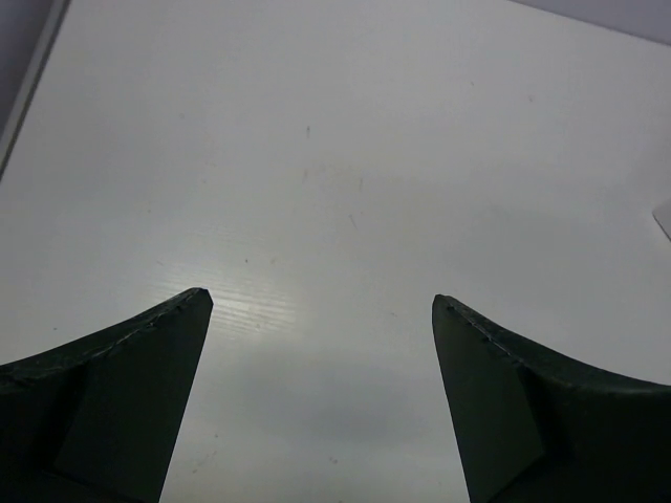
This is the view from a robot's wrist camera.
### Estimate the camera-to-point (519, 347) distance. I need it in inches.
3.6 inches.

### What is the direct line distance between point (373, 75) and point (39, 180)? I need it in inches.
15.5 inches.

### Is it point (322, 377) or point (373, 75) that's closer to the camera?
Point (322, 377).

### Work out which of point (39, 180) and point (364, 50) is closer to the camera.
Point (39, 180).

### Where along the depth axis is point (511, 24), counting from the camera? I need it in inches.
22.0 inches.

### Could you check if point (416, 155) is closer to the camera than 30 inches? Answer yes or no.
Yes.

